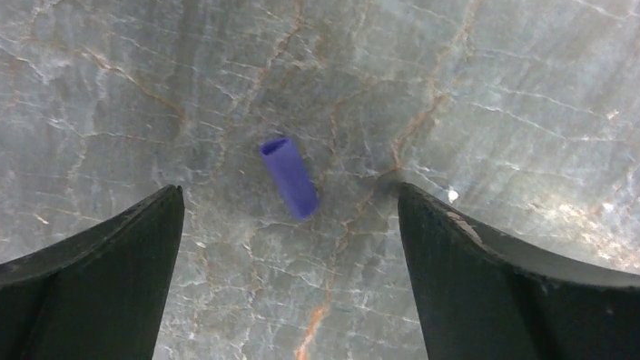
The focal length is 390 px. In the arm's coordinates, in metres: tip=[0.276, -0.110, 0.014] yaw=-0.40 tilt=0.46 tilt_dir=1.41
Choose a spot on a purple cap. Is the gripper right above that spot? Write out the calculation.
Purple cap: pixel (279, 151)
Going straight down, the gripper lands at: (289, 192)
Offset right in the image ≈ -0.004 m
Offset up in the image ≈ 0.017 m
Image right, in the arm's axes = (cos(yaw), sin(yaw)) = (cos(-0.40), sin(-0.40)) = (0.921, -0.389)
Image up, in the arm's axes = (-sin(yaw), cos(yaw)) = (0.389, 0.921)
Move = offset right · image right + offset up · image up = -0.004 · (0.921, -0.389) + 0.017 · (0.389, 0.921) = (0.003, 0.017) m
New position = tip + move = (0.276, -0.110) + (0.003, 0.017) = (0.279, -0.093) m
Distance to move = √(0.003² + 0.017²) = 0.017 m
Lined up (within 0.02 m)? 0.017 < 0.02, so yes
